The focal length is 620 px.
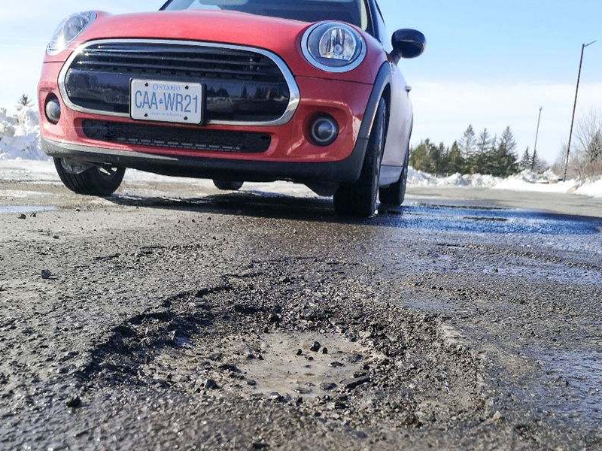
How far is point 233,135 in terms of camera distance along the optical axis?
3.23 metres

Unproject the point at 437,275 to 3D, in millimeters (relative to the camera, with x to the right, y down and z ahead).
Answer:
(446, 163, 2031)

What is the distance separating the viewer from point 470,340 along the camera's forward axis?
51.2 inches

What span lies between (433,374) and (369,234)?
1.92 metres

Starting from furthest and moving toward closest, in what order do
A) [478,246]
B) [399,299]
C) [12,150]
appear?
[12,150]
[478,246]
[399,299]

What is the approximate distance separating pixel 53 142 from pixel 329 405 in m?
3.02

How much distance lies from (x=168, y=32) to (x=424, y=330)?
95.7 inches

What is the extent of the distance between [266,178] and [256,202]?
125cm

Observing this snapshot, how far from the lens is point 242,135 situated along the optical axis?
3.23 m

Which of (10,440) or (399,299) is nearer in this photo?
(10,440)

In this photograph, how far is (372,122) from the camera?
3.46 meters

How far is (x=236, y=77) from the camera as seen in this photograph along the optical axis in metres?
3.15

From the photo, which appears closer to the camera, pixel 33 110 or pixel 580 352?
pixel 580 352

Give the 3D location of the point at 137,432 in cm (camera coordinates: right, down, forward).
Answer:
(-21, 26, 78)

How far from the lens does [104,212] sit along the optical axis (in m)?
3.28

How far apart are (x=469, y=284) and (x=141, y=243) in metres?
1.17

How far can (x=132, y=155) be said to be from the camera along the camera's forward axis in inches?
130

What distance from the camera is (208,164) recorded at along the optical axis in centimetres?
322

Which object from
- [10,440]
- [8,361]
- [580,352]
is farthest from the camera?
[580,352]

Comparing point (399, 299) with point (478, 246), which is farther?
point (478, 246)

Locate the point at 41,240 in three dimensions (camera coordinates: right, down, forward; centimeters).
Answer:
(-95, 5, 226)

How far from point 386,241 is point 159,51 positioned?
5.05 feet

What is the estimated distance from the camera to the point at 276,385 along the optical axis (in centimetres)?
102
